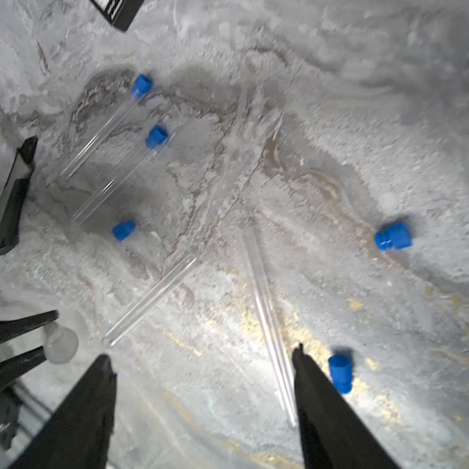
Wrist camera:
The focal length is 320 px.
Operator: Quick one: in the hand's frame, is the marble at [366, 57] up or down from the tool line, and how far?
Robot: You'd move 6.6 centimeters up.
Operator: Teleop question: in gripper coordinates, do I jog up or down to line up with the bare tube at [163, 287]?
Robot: Move down.
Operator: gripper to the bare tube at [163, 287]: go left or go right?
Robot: That's left.
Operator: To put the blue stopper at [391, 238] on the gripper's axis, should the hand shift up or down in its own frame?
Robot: The gripper should go down.
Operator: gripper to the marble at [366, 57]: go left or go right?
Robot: That's right.
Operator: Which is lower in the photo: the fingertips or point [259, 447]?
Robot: In the photo, point [259, 447] appears lower than the fingertips.
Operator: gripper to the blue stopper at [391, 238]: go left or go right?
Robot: That's right.
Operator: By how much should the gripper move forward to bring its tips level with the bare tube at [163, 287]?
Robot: 18.0 centimeters forward.
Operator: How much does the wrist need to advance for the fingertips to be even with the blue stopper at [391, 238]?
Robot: That'd be 11.9 centimeters.
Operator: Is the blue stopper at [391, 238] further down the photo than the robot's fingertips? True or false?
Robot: False.
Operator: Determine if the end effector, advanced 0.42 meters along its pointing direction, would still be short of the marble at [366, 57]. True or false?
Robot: false
